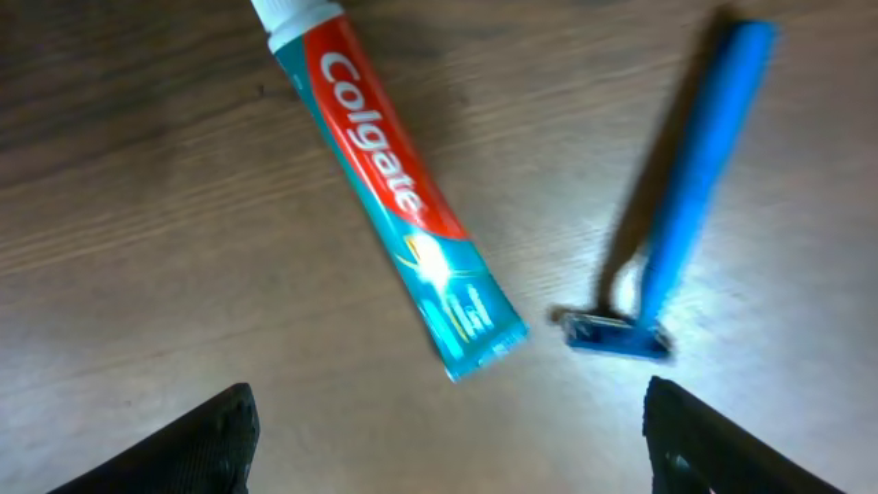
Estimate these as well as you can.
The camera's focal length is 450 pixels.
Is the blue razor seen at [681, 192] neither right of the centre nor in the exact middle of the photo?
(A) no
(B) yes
A
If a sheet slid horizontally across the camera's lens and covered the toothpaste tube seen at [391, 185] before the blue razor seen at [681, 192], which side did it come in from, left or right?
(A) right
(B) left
B
